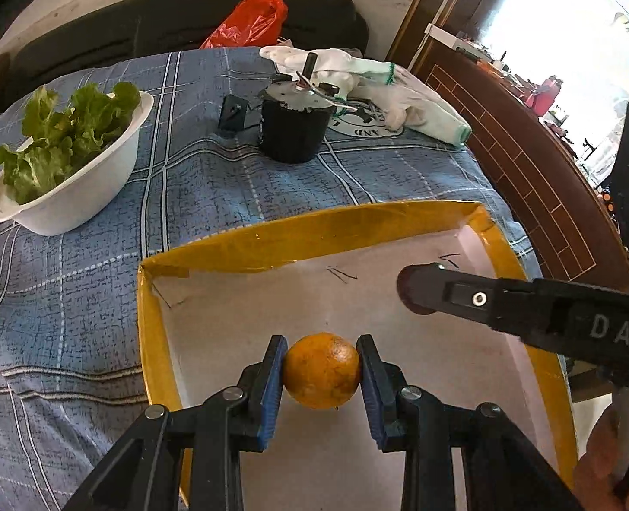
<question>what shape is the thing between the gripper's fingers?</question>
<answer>it's round, like a small ball.</answer>
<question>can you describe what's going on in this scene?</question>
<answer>a black two-fingered gripper is holding a small orange fruit above a shallow box with yellow tape around its edges. the box sits on a blue patterned cloth, along with a white bowl of leafy greens, a small black container and some white gloves or cloth. a red plastic bag and a cluttered brown surface are in the background.</answer>
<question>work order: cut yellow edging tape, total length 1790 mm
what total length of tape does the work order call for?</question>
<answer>1790 mm</answer>
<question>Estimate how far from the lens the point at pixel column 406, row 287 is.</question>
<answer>11.7 cm</answer>
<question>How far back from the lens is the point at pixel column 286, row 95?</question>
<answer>17.7 cm</answer>
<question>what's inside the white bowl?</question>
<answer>leafy green lettuce</answer>
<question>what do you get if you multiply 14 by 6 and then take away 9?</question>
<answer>you get 75, since 14 times 6 is 84 and 84 minus 9 is 75.</answer>
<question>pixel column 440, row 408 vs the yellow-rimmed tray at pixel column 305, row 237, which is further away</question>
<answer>the yellow-rimmed tray at pixel column 305, row 237</answer>
